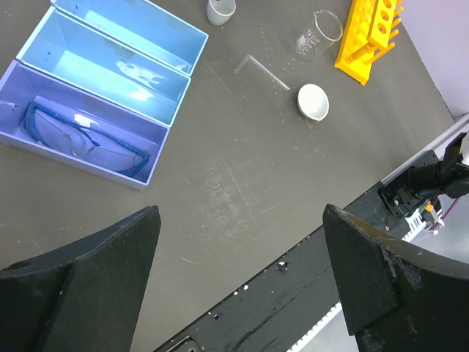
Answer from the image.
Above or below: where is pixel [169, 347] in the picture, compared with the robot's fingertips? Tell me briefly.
In the picture, pixel [169, 347] is below the robot's fingertips.

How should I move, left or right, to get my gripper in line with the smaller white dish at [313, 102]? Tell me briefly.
The smaller white dish at [313, 102]? right.

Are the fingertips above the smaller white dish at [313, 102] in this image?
No.

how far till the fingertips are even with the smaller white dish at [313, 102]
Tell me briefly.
I'd say 0.346 meters.

